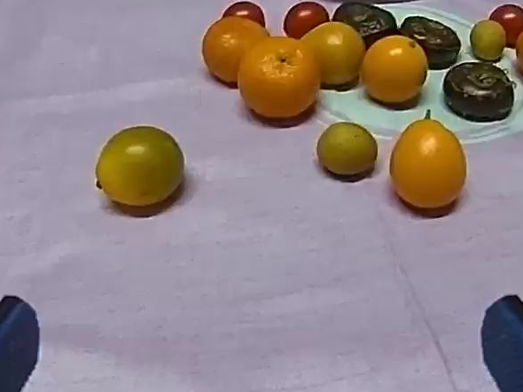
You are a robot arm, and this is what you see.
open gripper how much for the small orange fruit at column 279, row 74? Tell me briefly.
Around 4.4 centimeters, I'd say.
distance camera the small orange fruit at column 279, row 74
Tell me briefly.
Maybe 28.2 centimeters.
